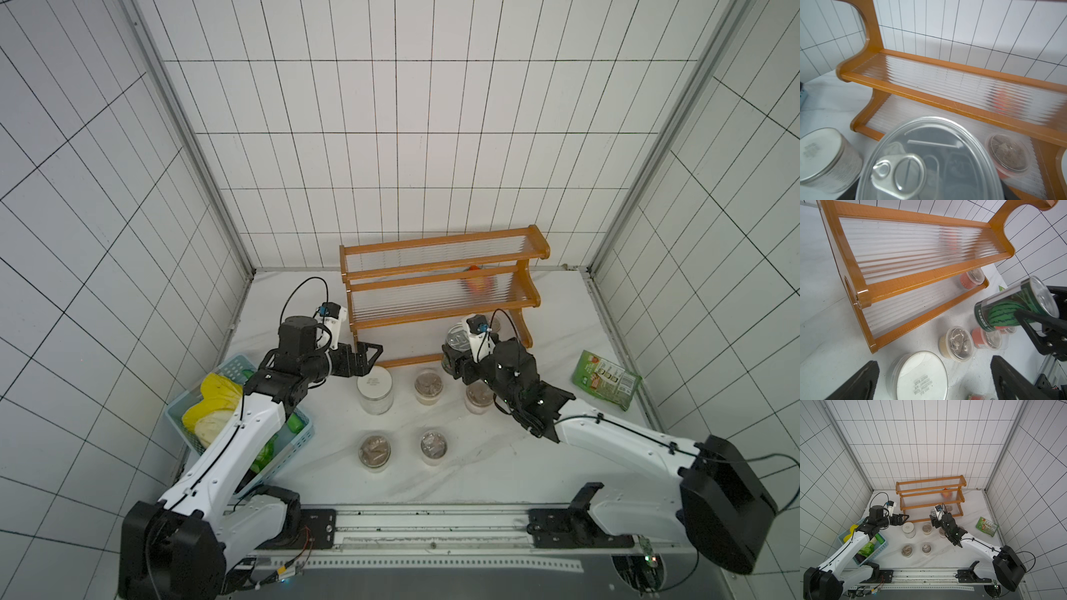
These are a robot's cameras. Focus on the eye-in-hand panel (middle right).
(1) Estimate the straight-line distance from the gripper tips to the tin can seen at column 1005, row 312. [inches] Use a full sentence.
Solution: The gap from the gripper tips to the tin can seen at column 1005, row 312 is around 6.7 in.
